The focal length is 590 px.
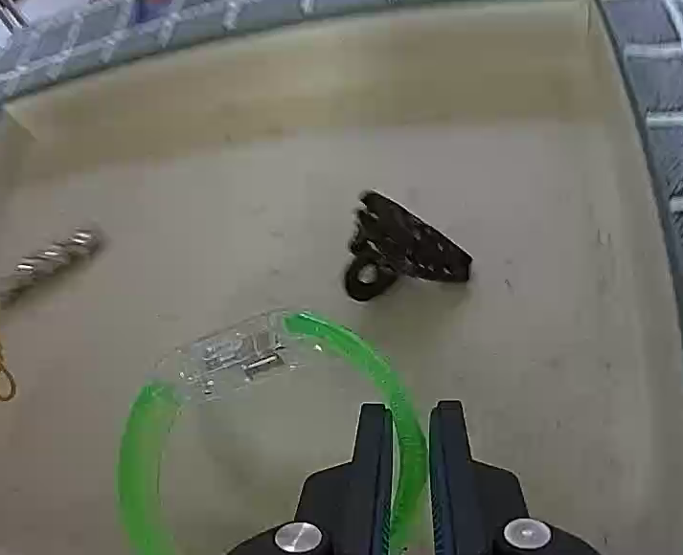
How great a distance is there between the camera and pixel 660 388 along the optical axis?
13.6cm

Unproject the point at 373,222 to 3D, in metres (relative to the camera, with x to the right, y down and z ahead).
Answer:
(0.009, -0.015, 0.162)

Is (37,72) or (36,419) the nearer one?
(36,419)

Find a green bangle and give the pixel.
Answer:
(144, 464)

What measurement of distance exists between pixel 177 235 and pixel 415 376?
4.24 inches

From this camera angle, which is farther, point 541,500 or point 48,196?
point 48,196

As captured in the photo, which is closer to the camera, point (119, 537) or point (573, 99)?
point (119, 537)

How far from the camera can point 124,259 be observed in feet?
0.724

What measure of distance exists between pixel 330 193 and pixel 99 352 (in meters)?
0.103

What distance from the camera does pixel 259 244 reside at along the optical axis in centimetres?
20.5

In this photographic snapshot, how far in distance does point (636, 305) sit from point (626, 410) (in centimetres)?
3.2

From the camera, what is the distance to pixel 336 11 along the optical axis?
21.5 cm

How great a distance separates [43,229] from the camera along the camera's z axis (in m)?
0.247

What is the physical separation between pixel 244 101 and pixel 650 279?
17.5 cm

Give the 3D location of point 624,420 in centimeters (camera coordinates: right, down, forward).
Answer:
(7.5, 3.9, 14.2)

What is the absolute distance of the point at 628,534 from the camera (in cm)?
12.8

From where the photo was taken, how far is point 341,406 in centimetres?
16.6

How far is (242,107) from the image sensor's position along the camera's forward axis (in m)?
0.242
